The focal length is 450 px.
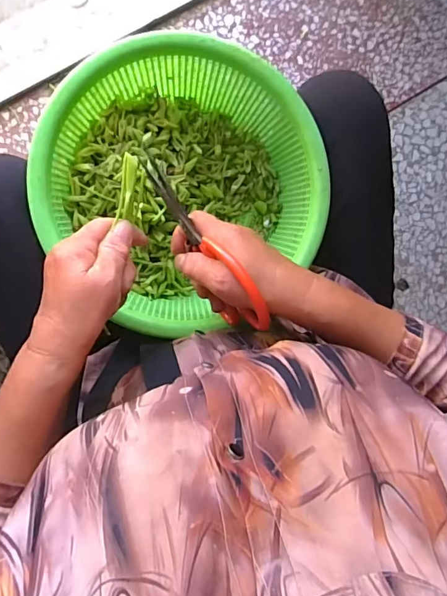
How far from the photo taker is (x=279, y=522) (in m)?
0.23

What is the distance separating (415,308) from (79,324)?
31.80 inches

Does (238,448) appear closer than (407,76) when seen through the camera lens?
Yes

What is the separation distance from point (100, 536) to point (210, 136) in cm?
40.9

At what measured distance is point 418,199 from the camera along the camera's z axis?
92.7 cm

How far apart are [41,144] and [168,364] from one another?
229 millimetres

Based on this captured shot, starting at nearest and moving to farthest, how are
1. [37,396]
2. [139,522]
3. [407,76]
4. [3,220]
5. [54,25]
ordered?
[139,522] → [37,396] → [3,220] → [54,25] → [407,76]

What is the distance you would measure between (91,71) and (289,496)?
1.256 ft

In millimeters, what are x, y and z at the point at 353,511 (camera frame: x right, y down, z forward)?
(67, 110, 232)

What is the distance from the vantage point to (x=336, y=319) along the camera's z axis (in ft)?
1.19

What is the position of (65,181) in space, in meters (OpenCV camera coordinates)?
(-0.156, -0.115, 0.450)

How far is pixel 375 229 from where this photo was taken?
1.620 feet

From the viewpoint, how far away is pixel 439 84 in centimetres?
90.4

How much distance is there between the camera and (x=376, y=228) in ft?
1.62

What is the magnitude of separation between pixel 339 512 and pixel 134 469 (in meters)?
0.12

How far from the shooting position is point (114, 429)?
0.30m

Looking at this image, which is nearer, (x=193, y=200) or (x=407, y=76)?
(x=193, y=200)

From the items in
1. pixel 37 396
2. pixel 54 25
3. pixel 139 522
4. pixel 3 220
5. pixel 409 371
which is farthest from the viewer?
pixel 54 25

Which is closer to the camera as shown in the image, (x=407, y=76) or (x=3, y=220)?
(x=3, y=220)

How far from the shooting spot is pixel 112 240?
14.26 inches

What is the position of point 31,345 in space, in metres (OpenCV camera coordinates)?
(-0.143, 0.036, 0.343)

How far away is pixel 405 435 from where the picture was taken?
0.26 metres

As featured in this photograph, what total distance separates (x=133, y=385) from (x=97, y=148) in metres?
0.24
